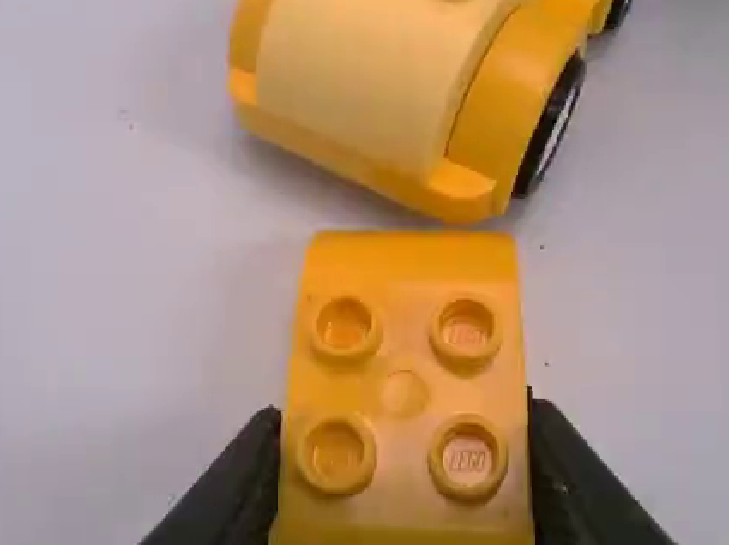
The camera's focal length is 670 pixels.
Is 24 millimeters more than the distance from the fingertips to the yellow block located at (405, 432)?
yes
